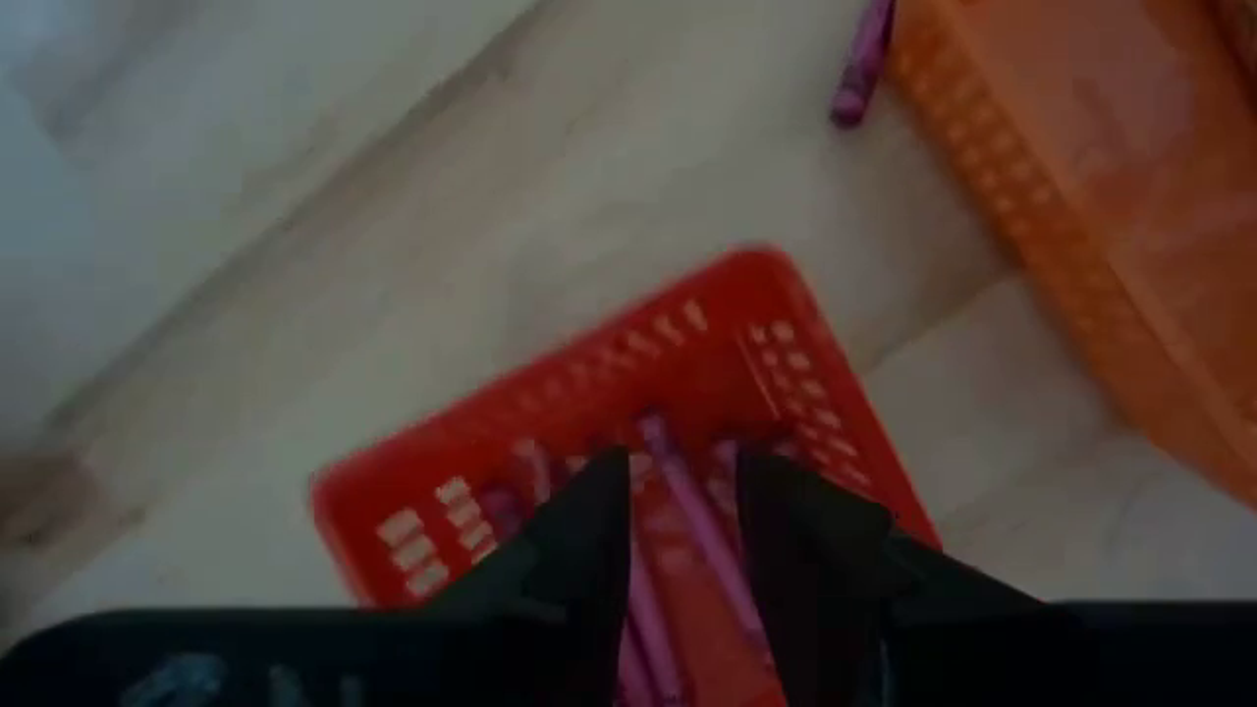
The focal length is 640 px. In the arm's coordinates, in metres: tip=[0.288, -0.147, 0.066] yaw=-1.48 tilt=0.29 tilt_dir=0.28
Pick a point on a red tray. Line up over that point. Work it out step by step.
Red tray: at (717, 356)
Going straight down, the gripper lands at: (684, 413)
Gap right in the image ≈ 0.008 m
Gap up in the image ≈ 0.015 m
Image right, in the arm's axes = (cos(yaw), sin(yaw)) = (cos(-1.48), sin(-1.48)) = (0.091, -0.996)
Image up, in the arm's axes = (-sin(yaw), cos(yaw)) = (0.996, 0.091)
Move = gap right × image right + gap up × image up = 0.008 × (0.091, -0.996) + 0.015 × (0.996, 0.091) = (0.016, -0.007) m
New position = tip + move = (0.288, -0.147) + (0.016, -0.007) = (0.304, -0.154) m
Length of the move = √(0.016² + (-0.007)²) = 0.017 m
Lined up to begin with (within 0.02 m)? 0.017 < 0.02, so yes
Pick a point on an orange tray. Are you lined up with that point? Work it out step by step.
Orange tray: at (1081, 97)
Going straight down, the gripper lands at: (684, 413)
Gap right in the image ≈ 0.103 m
Gap up in the image ≈ 0.083 m
Image right, in the arm's axes = (cos(yaw), sin(yaw)) = (cos(-1.48), sin(-1.48)) = (0.091, -0.996)
Image up, in the arm's axes = (-sin(yaw), cos(yaw)) = (0.996, 0.091)
Move = gap right × image right + gap up × image up = 0.103 × (0.091, -0.996) + 0.083 × (0.996, 0.091) = (0.092, -0.095) m
New position = tip + move = (0.288, -0.147) + (0.092, -0.095) = (0.380, -0.242) m
Length of the move = √(0.092² + (-0.095)²) = 0.132 m
Lined up (within 0.02 m)? 0.132 ≥ 0.02, so no
